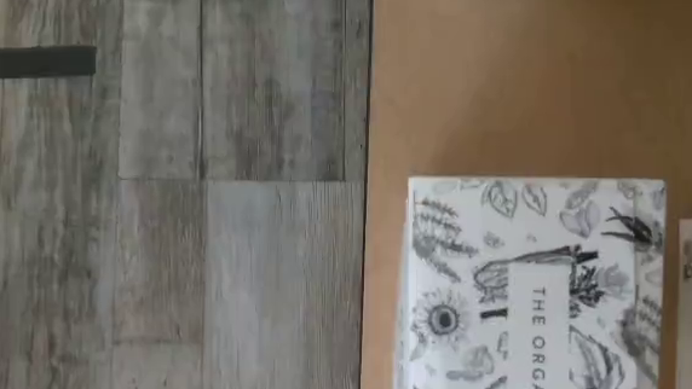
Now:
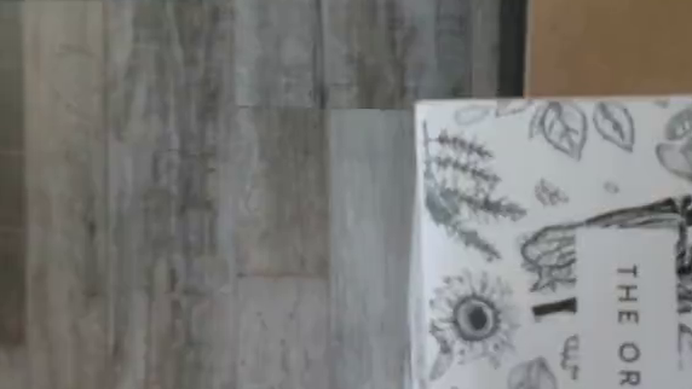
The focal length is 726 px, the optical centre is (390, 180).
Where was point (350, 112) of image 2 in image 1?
[228, 183]
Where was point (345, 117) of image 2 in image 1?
[223, 188]
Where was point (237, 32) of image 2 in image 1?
[123, 108]
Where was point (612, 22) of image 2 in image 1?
[444, 96]
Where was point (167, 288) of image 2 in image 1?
[46, 354]
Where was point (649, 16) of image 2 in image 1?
[478, 91]
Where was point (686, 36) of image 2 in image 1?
[514, 110]
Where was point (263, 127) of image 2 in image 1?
[144, 197]
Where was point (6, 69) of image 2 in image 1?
out of view
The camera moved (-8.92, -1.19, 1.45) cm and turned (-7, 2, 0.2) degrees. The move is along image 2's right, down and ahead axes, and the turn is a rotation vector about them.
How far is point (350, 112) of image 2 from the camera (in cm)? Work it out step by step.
In image 1: (228, 183)
Lens distortion: small
Without the rotation = (228, 183) rotated by (7, -2, -0.2) degrees = (200, 94)
Shift in x = 200 - 350 = -150 px
Pixels from centre = 200 - 390 = -190 px
Depth = (focal length * move right - pixels from centre * move ahead) / shift = (726 * (-8.92) - (-190) * 1.45) / (-150) = (-6475.92 - (-275.5)) / (-150) = -6200.42 / (-150) = 41.3 cm
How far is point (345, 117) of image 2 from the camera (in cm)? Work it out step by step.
In image 1: (223, 188)
Lens distortion: small
Without the rotation = (223, 188) rotated by (7, -2, -0.2) degrees = (195, 99)
Shift in x = 195 - 345 = -150 px
Pixels from centre = 195 - 390 = -195 px
Depth = (focal length * move right - pixels from centre * move ahead) / shift = (726 * (-8.92) - (-195) * 1.45) / (-150) = (-6475.92 - (-282.75)) / (-150) = -6193.17 / (-150) = 41.3 cm
